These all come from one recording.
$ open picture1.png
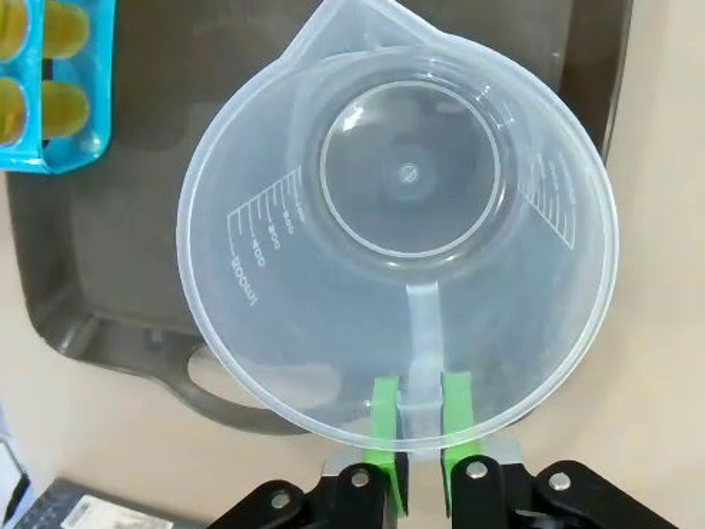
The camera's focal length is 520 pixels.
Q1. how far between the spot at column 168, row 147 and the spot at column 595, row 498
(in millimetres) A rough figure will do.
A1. around 232 mm

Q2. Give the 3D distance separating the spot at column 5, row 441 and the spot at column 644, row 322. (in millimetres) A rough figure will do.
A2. around 2428 mm

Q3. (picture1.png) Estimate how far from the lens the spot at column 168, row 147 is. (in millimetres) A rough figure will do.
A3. around 242 mm

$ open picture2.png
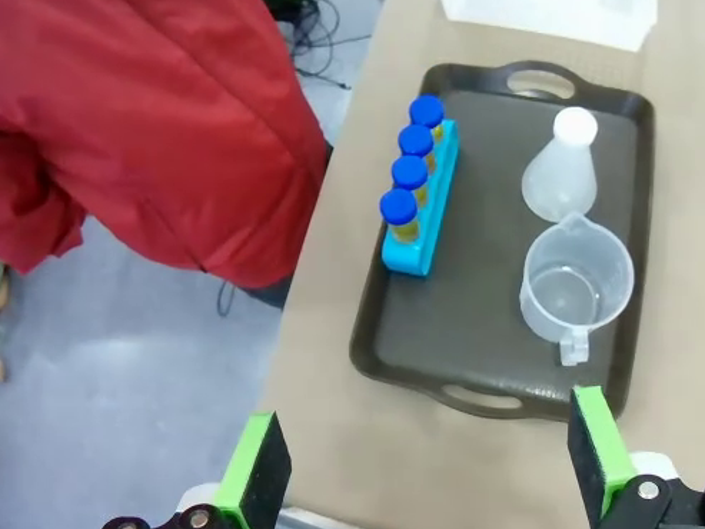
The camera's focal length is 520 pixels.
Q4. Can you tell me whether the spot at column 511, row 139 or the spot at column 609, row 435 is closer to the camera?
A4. the spot at column 609, row 435

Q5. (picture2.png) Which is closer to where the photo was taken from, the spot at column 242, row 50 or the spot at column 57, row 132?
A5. the spot at column 57, row 132

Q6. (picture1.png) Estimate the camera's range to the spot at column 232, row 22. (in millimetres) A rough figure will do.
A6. around 214 mm

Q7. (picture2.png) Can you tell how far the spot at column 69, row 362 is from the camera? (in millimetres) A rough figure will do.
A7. around 1790 mm

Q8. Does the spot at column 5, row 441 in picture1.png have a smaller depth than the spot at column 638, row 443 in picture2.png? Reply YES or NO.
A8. NO

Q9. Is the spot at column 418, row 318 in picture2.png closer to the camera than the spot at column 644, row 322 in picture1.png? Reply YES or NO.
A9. NO

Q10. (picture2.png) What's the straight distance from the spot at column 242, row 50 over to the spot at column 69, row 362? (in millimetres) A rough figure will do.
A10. around 1695 mm

